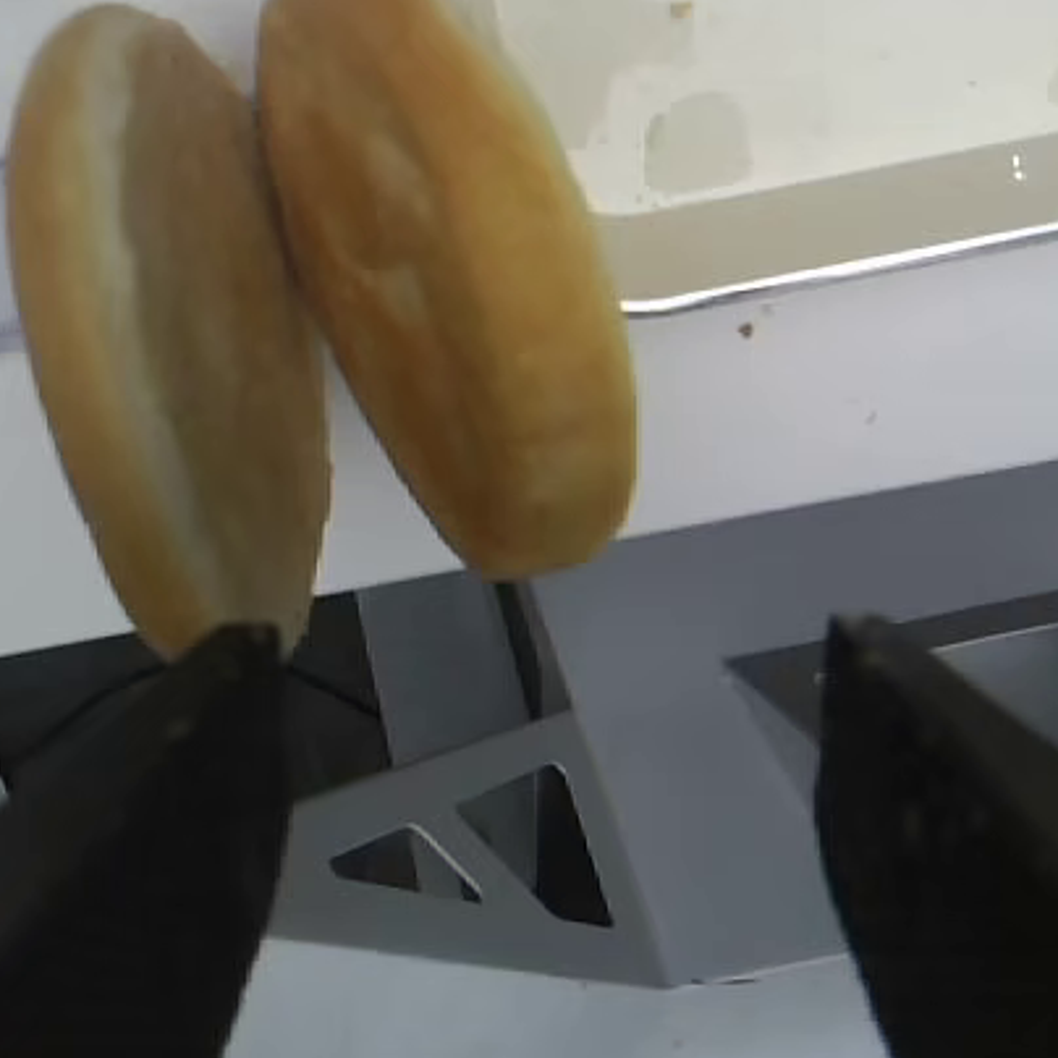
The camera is 22.8 cm above the table.
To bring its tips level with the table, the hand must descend 13.3 cm.
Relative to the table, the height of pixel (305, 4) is 5.2 cm.
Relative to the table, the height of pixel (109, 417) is 9.7 cm.
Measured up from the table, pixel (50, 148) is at 8.0 cm.
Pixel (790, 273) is 2.6 cm above the table.
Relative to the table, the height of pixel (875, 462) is 0.0 cm.
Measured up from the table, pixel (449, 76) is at 7.9 cm.
